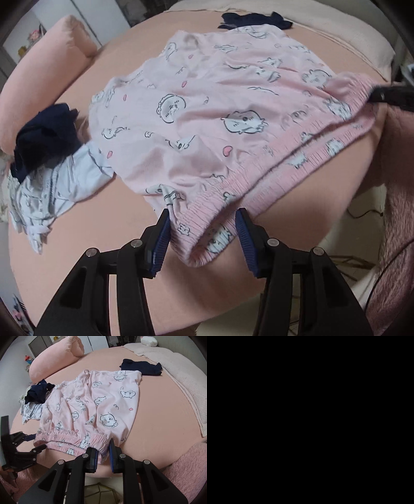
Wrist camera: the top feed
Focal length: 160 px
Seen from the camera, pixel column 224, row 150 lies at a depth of 0.139 meters.
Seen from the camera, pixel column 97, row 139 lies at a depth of 0.201 meters.
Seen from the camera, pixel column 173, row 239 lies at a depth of 0.114 meters.
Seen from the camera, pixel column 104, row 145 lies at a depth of 0.187 meters.
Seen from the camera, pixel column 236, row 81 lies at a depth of 0.164 meters.
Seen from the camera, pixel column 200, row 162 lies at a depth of 0.139 meters.
